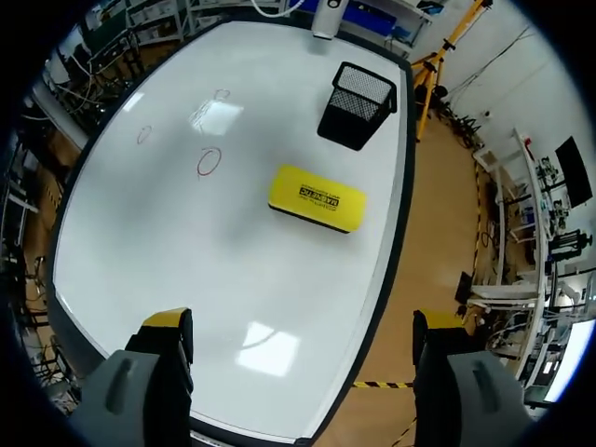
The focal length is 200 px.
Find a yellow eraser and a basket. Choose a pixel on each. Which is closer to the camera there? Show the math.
Yellow eraser: at (303, 195), depth ≈ 21.5 cm
Basket: at (363, 100), depth ≈ 17.6 cm
Comparison: 17.6 < 21.5
Answer: basket
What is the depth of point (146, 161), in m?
0.217
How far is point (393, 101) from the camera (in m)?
0.185
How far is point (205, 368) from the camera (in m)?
0.179
